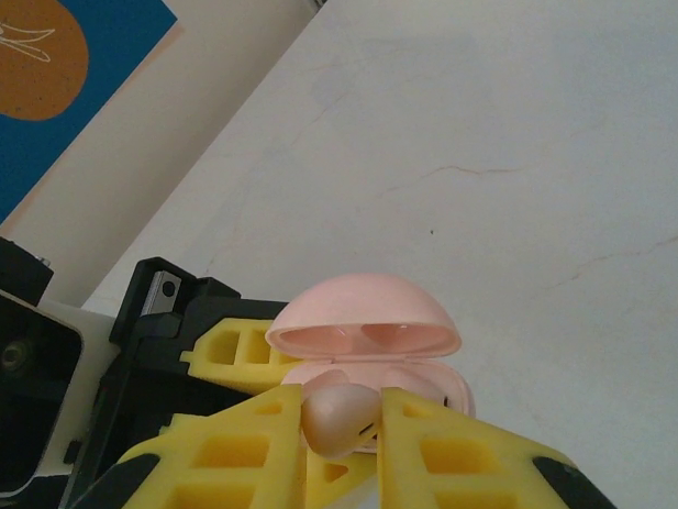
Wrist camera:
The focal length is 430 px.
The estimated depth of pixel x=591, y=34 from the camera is three hundred eighty-seven millimetres.
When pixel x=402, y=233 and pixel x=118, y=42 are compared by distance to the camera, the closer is pixel x=402, y=233.
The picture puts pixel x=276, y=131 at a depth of five hundred seventy-nine millimetres.
